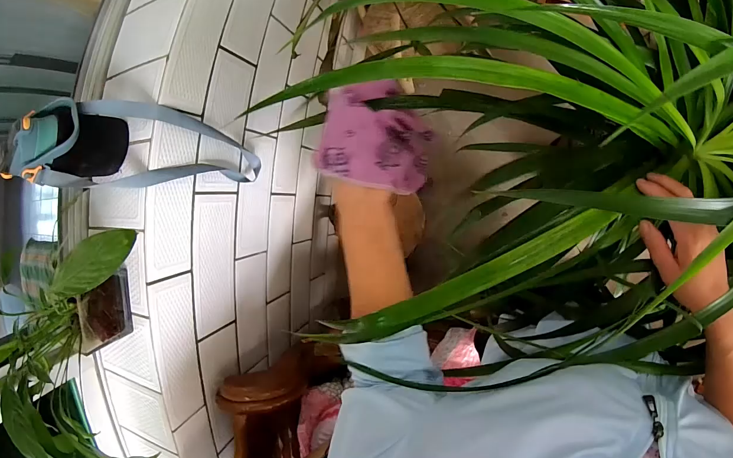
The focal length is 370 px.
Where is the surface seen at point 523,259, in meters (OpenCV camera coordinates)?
(0.126, 0.023, 0.275)

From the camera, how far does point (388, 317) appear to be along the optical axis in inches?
12.93

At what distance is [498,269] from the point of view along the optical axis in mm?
278

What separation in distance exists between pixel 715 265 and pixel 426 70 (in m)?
0.31

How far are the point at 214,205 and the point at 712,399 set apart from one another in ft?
2.74

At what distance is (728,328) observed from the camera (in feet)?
0.66

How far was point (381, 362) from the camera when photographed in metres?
0.34

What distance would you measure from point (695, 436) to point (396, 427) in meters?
0.23

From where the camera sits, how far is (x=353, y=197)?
355 mm

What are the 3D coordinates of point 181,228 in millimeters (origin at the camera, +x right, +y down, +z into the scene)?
(-333, -14, 593)

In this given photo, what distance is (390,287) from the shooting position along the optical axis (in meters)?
0.36

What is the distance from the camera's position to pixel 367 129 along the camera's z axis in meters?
0.34

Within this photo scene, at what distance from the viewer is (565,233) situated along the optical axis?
0.28m

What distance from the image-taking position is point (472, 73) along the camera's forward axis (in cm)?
22.7

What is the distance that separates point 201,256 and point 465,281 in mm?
544

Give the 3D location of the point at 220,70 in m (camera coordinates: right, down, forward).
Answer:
(-0.293, -0.315, 0.622)
